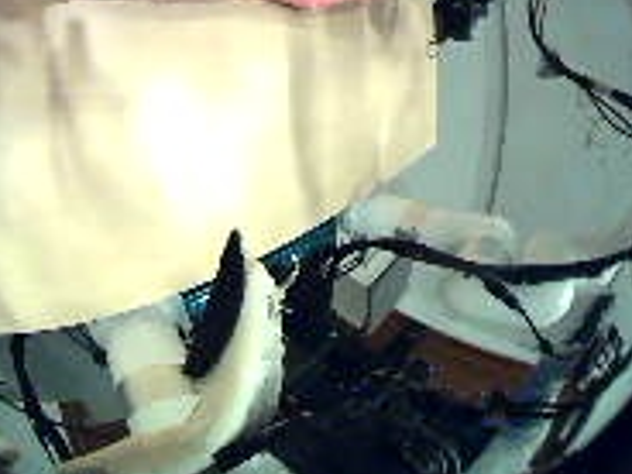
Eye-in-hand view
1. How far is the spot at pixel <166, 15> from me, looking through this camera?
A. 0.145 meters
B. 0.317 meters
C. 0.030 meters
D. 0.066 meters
A
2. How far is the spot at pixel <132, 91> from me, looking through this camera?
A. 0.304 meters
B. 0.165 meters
B
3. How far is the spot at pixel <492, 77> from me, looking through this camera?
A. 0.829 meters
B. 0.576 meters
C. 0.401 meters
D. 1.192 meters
A
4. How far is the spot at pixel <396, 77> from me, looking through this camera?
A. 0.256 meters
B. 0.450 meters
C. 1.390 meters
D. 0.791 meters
B
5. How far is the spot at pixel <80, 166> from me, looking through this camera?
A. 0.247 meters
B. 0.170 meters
B
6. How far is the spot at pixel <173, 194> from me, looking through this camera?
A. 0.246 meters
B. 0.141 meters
A
